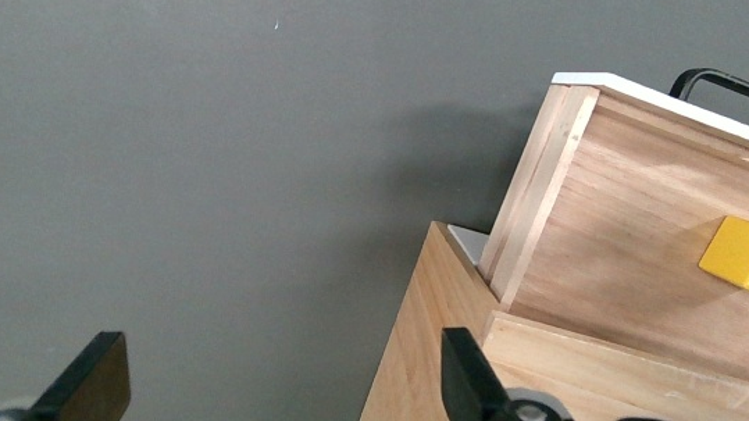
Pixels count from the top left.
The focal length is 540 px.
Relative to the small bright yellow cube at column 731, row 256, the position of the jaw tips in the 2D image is lower.
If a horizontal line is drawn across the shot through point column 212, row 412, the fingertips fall above it.
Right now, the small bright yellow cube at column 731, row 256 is 43cm from the gripper tips.
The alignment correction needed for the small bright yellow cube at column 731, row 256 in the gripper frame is 34cm to the right and 4cm down.
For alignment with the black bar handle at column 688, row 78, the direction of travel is right.
